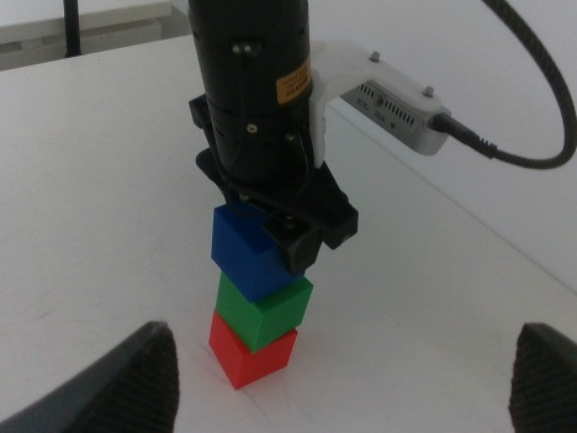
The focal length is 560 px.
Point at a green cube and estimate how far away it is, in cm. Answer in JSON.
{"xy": [260, 321], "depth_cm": 39.8}
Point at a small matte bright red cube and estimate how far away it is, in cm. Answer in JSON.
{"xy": [247, 365], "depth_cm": 44.1}
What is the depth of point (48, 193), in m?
0.555
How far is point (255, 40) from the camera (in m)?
0.236
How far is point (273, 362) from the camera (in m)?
0.462
